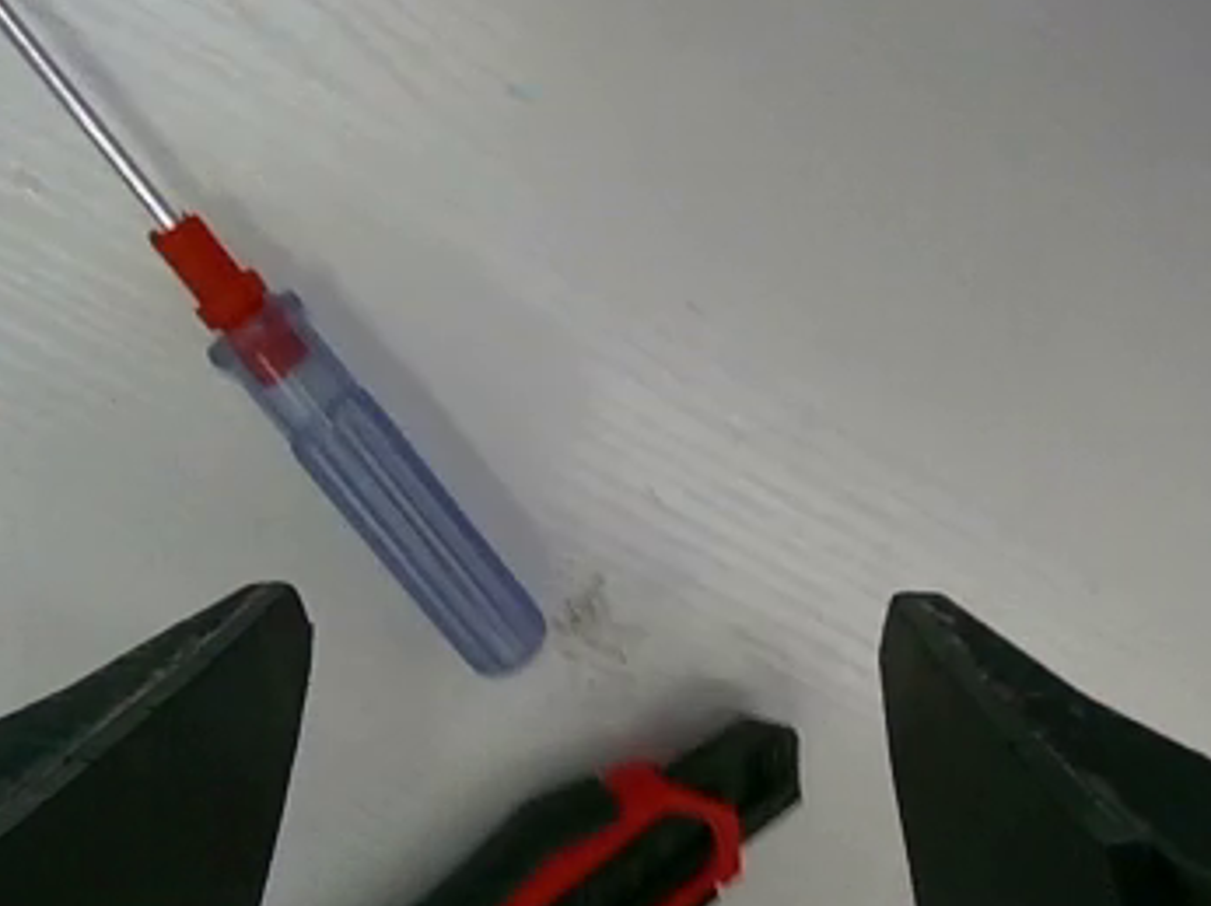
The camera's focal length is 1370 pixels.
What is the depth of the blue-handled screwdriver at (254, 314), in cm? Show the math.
Physical span ≈ 1.3 cm
Opposite edges: (211, 351), (278, 294)
Span in the image = √((278 - 211)² + (351 - 294)²) = 88 px
Distance from the camera = focal length × physical span / span in the image = 1370 × 1.3 / 88 = 20.2 cm
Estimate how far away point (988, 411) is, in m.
0.244
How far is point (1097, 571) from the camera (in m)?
0.256
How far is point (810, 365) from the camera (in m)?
0.234
